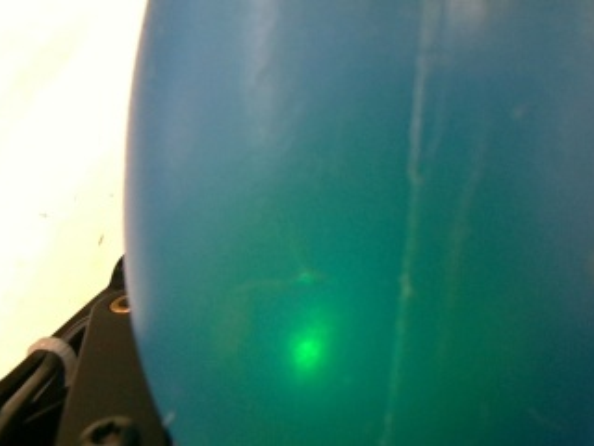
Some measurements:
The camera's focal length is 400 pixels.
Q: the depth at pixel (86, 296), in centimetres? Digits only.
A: 19.9
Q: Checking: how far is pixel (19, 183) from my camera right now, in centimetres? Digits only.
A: 23.7
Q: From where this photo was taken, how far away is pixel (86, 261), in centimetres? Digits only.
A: 20.9
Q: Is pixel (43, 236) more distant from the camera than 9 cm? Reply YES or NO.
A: YES
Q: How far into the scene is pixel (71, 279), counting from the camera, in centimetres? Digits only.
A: 20.4
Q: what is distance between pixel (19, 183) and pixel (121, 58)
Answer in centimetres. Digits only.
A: 11.7
